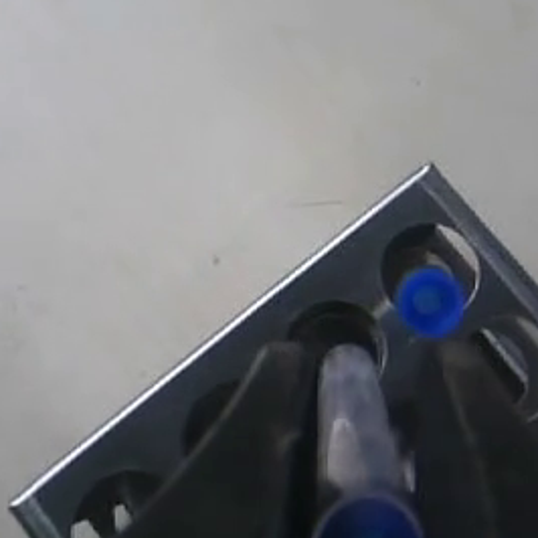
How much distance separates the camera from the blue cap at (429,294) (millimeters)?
Roughly 172mm.
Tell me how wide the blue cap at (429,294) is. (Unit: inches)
My estimate is 0.5in.
